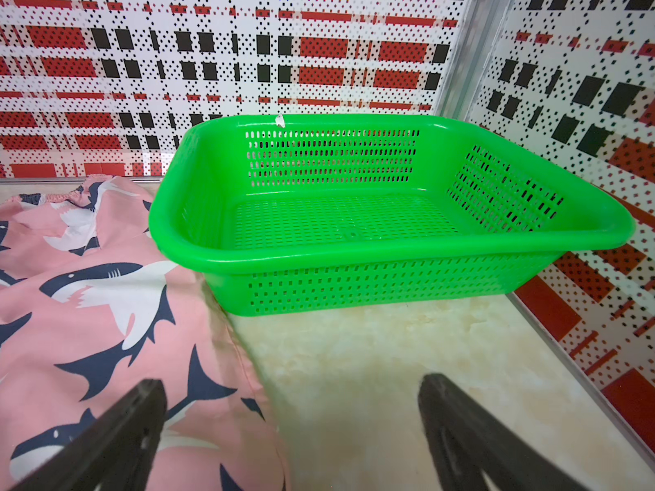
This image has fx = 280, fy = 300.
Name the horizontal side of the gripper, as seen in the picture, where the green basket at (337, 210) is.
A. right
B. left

A.

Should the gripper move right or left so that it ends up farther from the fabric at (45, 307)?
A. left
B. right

B.

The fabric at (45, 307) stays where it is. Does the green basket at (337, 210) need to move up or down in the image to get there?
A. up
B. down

B.

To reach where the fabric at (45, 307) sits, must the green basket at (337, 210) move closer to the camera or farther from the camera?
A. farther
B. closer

B.

